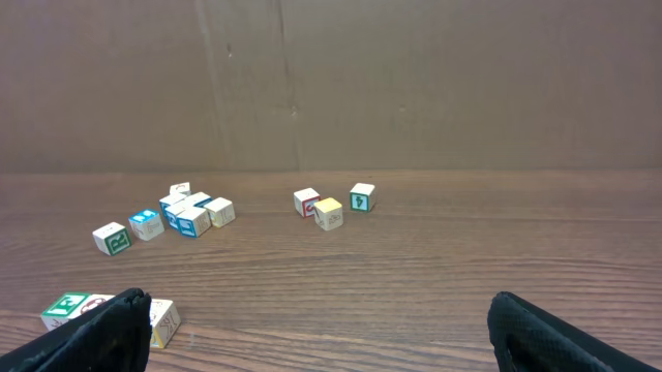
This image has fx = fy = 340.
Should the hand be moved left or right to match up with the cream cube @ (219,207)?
left

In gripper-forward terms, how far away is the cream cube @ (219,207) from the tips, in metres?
Something like 0.352 m.

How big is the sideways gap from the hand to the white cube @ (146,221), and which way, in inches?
Close to 10.0 in left.

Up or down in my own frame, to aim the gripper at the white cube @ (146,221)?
Go down.

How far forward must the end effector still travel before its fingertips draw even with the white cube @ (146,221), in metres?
The white cube @ (146,221): 0.325 m.

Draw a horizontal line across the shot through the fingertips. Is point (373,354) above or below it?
Point (373,354) appears below the fingertips in the shot.

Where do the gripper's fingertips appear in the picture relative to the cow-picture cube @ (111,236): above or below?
In the picture, the gripper's fingertips are below the cow-picture cube @ (111,236).

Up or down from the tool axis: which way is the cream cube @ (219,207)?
Move down.

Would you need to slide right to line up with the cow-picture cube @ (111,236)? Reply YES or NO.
NO

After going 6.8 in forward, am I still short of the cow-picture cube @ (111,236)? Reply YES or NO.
YES

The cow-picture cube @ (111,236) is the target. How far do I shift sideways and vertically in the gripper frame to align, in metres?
You'd move 0.286 m left and 0.171 m down.

